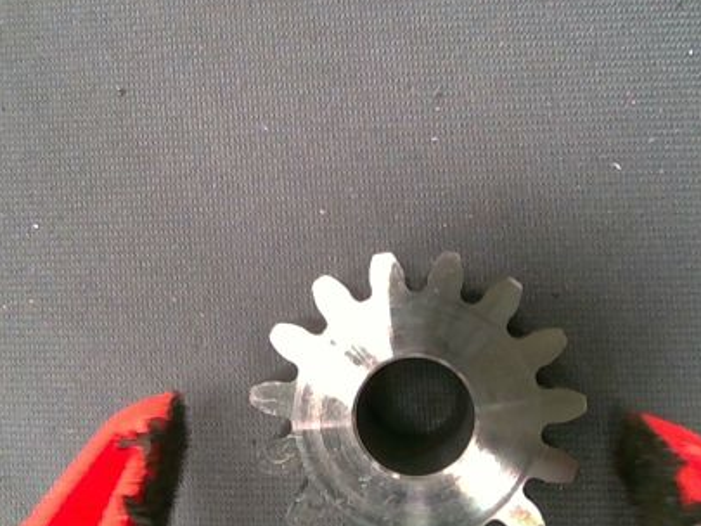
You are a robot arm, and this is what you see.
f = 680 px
What's the depth of the spot at x=165, y=383 in this frame?
Options: 11.0 centimetres | 6.4 centimetres
11.0 centimetres
i need the depth for the gear located at x=418, y=414
Options: 10.0 centimetres | 4.7 centimetres
10.0 centimetres
Distance of the spot at x=348, y=355 from the lens?
Options: 17.6 centimetres | 9.5 centimetres
9.5 centimetres
From the camera, how far is the spot at x=146, y=123?
Options: 6.5 centimetres | 11.2 centimetres | 19.5 centimetres
11.2 centimetres
Say the depth of the spot at x=116, y=312.
Options: 5.4 centimetres | 11.1 centimetres | 7.7 centimetres | 16.0 centimetres
11.1 centimetres
distance camera the spot at x=463, y=201
Options: 6.6 centimetres | 10.8 centimetres
10.8 centimetres
Range to the spot at x=478, y=336?
Options: 9.2 centimetres | 18.9 centimetres | 4.5 centimetres
9.2 centimetres
